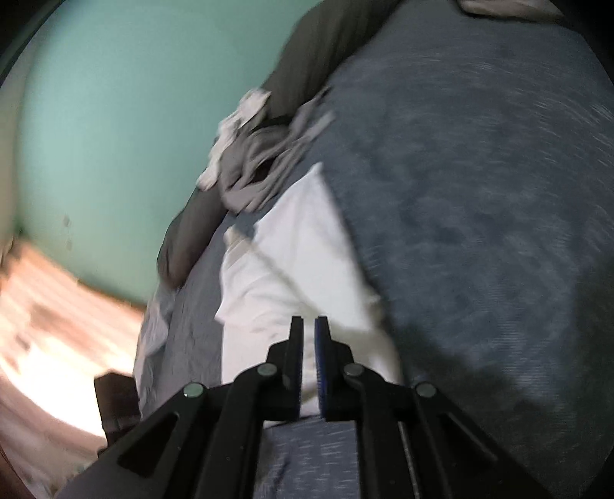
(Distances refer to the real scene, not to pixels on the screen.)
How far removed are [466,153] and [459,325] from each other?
125 mm

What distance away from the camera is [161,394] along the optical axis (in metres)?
0.741

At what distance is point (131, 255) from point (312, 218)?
1706 mm

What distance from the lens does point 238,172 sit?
0.690 metres

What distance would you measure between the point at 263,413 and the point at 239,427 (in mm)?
16

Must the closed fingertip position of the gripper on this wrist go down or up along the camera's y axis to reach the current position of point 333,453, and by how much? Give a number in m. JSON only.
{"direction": "down", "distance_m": 0.102}

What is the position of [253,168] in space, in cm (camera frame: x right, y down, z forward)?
(-14.3, -25.6, 60.2)

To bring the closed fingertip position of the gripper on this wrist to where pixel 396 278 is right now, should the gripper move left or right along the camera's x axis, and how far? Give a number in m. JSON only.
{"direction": "right", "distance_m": 0.064}

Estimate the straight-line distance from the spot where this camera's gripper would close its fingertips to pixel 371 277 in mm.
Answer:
76

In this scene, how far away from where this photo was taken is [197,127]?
0.908 metres

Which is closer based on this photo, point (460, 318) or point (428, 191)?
point (460, 318)

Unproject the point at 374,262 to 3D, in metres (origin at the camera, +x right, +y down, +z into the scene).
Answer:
(0.056, 0.001, 0.183)

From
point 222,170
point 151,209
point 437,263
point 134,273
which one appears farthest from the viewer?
point 134,273

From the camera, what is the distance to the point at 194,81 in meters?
0.735

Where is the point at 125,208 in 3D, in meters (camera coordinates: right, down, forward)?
(-1.129, -0.334, 1.131)

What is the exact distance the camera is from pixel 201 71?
710 millimetres

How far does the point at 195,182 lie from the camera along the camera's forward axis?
1118 millimetres

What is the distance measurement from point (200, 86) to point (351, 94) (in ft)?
2.666

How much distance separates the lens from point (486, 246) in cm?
10.5

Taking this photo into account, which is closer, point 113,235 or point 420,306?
point 420,306

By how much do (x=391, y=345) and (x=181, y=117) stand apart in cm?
121.6

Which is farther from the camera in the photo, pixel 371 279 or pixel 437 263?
pixel 371 279

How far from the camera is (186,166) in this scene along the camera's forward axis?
3.422 ft

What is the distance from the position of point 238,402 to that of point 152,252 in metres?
1.704

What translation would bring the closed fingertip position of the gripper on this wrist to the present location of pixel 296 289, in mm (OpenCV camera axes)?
(-11, -6, 122)

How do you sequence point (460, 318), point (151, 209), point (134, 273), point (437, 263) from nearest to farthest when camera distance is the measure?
point (460, 318)
point (437, 263)
point (151, 209)
point (134, 273)

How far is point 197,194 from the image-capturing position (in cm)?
91.5
